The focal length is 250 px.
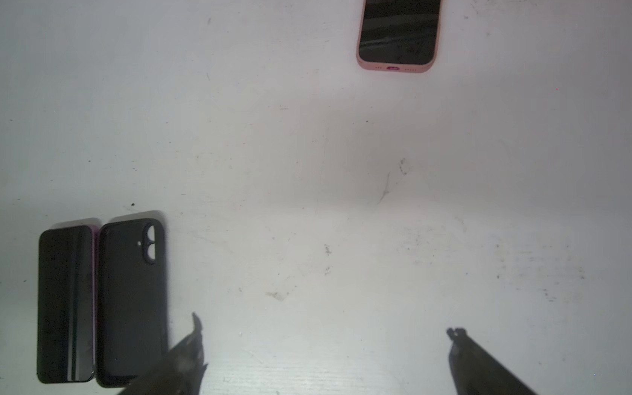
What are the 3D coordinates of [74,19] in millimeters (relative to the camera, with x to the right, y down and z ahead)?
(-306, -209, 332)

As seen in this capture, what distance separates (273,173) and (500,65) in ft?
0.763

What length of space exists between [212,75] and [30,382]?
36.3 centimetres

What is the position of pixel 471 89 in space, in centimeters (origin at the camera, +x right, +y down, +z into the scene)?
(14.4, -9.3, 23.3)

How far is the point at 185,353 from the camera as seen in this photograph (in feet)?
0.273

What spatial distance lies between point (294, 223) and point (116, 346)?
0.214 m

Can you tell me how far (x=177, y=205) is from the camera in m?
0.269

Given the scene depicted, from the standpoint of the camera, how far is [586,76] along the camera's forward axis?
217 mm

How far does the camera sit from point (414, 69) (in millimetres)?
242

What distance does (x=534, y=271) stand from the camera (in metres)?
0.204

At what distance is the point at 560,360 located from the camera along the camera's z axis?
7.57 inches

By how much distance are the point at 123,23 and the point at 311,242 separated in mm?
339

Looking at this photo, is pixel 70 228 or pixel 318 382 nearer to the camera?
pixel 318 382

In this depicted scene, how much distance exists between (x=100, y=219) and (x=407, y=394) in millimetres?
349

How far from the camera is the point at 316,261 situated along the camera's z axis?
0.773 ft

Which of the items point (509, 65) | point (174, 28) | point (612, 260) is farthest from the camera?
point (174, 28)

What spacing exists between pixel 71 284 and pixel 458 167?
0.405 m

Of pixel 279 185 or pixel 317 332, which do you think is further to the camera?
pixel 279 185

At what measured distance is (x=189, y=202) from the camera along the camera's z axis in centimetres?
26.8

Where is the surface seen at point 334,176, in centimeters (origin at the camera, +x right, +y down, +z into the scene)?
(1.8, -1.9, 24.4)

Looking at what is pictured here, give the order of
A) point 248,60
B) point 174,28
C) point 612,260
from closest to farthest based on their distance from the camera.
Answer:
point 612,260 < point 248,60 < point 174,28

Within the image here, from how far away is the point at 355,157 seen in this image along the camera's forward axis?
243mm
